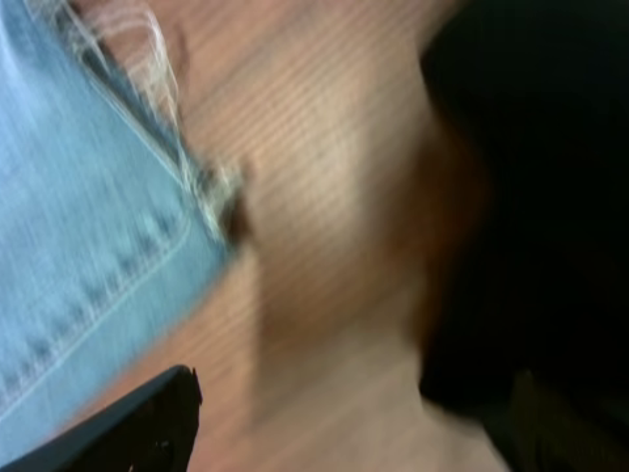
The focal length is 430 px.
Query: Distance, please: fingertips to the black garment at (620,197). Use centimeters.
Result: Estimated at 9.0 centimeters.
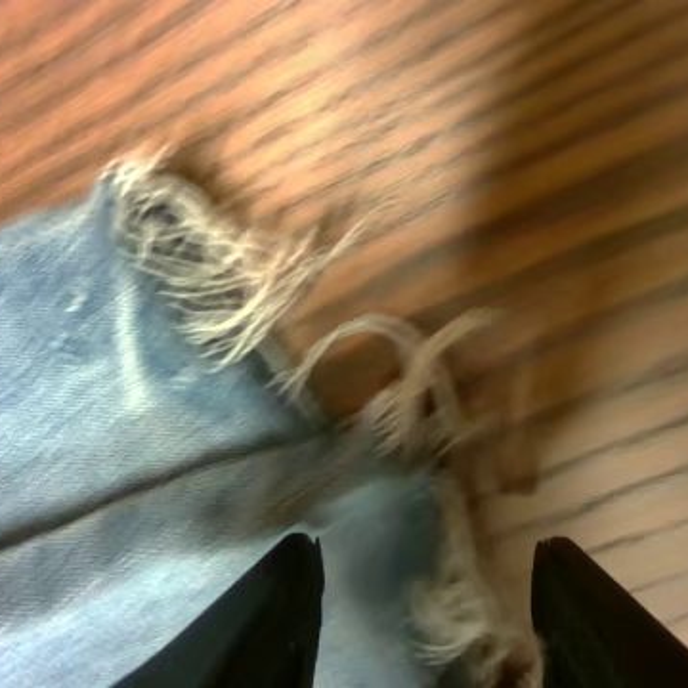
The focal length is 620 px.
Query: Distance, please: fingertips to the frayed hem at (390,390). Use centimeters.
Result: Estimated at 2.8 centimeters.
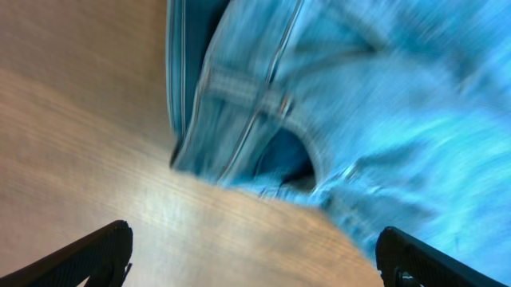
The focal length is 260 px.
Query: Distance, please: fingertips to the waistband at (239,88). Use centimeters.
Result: Estimated at 12.5 centimeters.
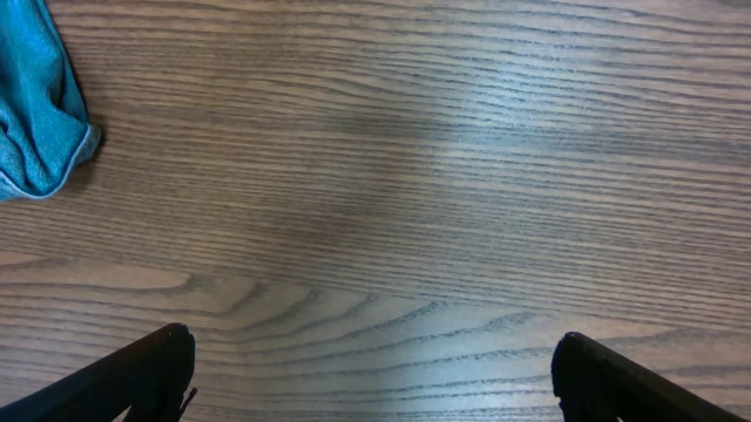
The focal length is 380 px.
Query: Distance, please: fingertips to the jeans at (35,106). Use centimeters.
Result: Estimated at 20.1 centimeters.
